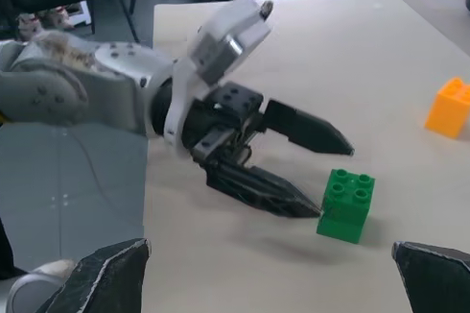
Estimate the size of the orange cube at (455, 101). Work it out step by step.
Real span ≈ 4.9 cm
Endpoints: (443, 133), (463, 82)
Apparent span = √((463 − 443)² + (133 − 82)²) = 55 px
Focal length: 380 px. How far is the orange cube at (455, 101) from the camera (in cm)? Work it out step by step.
Depth = focal length × real span / apparent span = 380 × 4.9 / 55 = 33.9 cm
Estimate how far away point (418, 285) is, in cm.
9.1
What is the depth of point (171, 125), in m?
0.250
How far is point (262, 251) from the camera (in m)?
0.262
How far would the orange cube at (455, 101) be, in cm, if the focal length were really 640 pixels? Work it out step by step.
Depth = focal length × real span / apparent span = 640 × 4.9 / 55 = 57.0 cm
